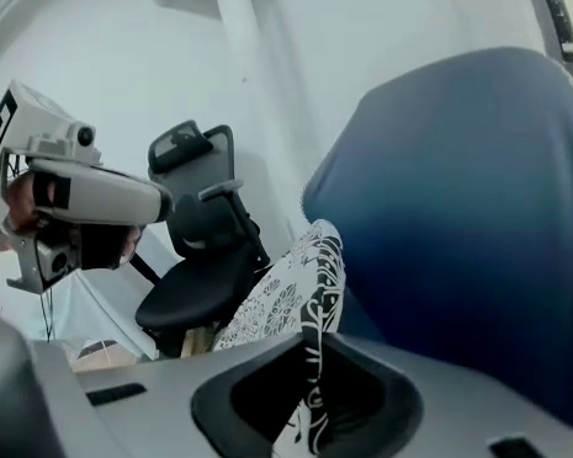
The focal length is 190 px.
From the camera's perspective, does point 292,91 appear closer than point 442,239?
No

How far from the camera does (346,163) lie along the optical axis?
0.937 feet

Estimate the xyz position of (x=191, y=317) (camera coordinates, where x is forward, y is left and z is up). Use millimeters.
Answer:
(527, 306, -271)

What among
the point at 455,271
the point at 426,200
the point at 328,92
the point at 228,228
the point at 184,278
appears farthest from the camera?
the point at 228,228

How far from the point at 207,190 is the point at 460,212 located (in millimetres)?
514

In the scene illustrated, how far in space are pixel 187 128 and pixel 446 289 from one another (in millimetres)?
1071

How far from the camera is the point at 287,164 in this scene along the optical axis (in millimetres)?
678

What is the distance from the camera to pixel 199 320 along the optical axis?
1.718ft

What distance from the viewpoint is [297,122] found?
0.860m

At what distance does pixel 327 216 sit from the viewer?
0.344m

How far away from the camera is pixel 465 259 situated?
0.106m

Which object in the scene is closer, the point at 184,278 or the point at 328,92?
the point at 328,92

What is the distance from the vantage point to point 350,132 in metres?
0.278

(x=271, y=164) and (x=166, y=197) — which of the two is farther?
(x=271, y=164)

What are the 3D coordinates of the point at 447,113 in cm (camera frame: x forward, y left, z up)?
(11.4, -13.6, 10.6)

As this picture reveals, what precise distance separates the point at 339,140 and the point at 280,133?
381 millimetres

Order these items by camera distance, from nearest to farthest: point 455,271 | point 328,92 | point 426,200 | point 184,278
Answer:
point 455,271, point 426,200, point 328,92, point 184,278

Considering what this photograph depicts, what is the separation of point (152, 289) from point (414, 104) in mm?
1028

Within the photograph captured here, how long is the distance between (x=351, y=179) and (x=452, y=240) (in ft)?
0.589

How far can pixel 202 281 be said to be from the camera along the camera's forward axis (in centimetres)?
66.5

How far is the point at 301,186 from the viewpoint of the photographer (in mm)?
723

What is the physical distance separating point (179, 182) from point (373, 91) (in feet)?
3.211

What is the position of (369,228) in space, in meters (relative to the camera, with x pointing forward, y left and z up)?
(0.232, -0.110, 0.002)
